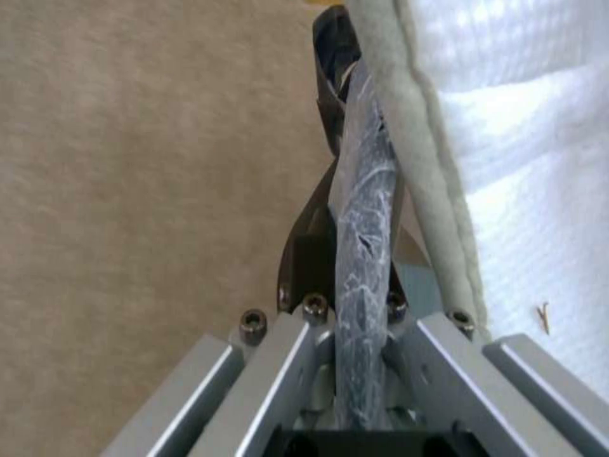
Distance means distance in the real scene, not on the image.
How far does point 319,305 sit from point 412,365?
0.031m

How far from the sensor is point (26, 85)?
1.432 ft

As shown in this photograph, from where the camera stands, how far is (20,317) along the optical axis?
357mm

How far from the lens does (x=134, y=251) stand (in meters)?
0.399

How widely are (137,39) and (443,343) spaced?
1.877ft

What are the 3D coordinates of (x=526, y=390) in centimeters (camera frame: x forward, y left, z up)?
(7.4, -5.4, -2.9)

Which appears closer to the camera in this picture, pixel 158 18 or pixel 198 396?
pixel 198 396

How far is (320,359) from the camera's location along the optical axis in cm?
9.9

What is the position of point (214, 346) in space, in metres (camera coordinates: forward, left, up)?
(0.084, 0.024, -0.023)

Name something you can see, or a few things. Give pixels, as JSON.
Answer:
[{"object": "slipper", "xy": [527, 158]}]

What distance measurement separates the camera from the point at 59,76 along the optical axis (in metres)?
0.450

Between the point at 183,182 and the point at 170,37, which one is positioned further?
the point at 170,37

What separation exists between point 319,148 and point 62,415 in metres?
0.421

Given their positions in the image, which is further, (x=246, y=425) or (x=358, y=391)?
(x=358, y=391)

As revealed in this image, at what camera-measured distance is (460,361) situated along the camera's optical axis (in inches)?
3.01

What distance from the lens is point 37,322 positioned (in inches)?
14.12

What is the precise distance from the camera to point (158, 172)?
17.15 inches

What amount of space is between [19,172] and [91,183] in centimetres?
8.7
